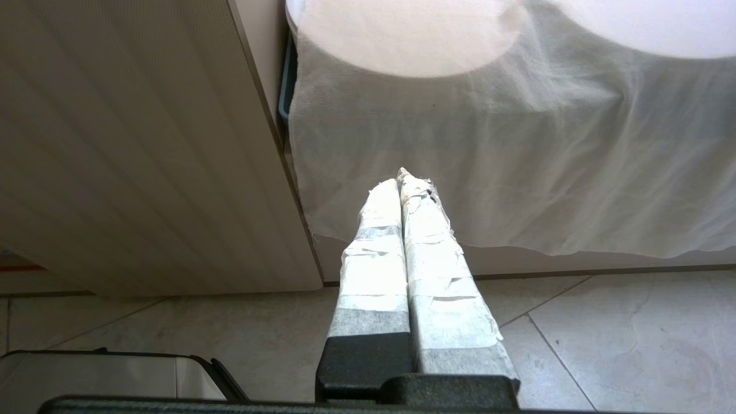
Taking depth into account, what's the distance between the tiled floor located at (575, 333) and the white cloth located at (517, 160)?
18.1 inches

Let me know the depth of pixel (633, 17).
14.0 inches

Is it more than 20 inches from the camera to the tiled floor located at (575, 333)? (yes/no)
Yes

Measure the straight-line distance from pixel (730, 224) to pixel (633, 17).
14.3 inches

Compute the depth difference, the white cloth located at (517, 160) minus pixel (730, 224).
-4.8 inches

